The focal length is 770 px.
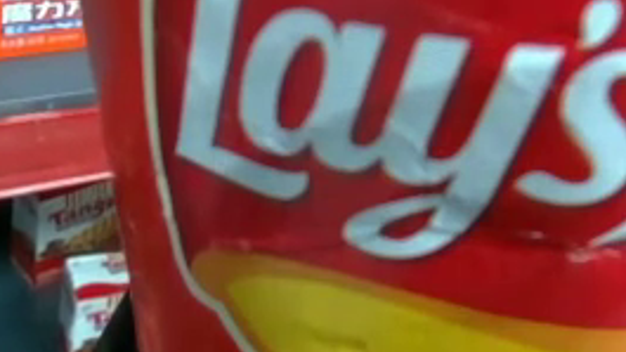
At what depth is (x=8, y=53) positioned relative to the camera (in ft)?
1.34

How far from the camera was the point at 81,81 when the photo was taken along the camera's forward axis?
41.3cm

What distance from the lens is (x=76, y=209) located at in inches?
28.83

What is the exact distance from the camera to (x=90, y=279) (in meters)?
0.65
